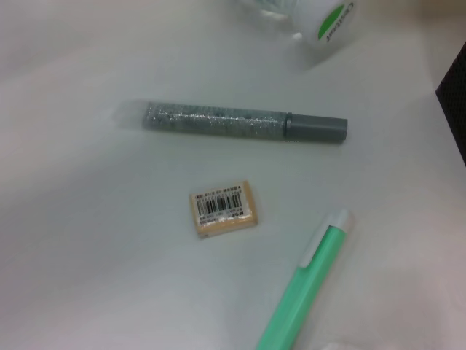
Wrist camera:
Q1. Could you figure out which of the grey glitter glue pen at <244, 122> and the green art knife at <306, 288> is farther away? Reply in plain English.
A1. Given the grey glitter glue pen at <244, 122> and the green art knife at <306, 288>, the farther one from the lens is the grey glitter glue pen.

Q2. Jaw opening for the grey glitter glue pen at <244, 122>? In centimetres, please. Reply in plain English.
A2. In reality, the grey glitter glue pen at <244, 122> is 1.6 centimetres wide.

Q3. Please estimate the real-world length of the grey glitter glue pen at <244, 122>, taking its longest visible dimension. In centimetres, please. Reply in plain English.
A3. The length of the grey glitter glue pen at <244, 122> is about 13.1 centimetres.

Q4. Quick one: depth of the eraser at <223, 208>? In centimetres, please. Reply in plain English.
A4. From where the picture was taken, the eraser at <223, 208> is about 22.0 centimetres away.

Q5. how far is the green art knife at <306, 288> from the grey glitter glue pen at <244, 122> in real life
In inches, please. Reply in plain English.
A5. The distance separating the grey glitter glue pen at <244, 122> and the green art knife at <306, 288> is roughly 3.6 inches.

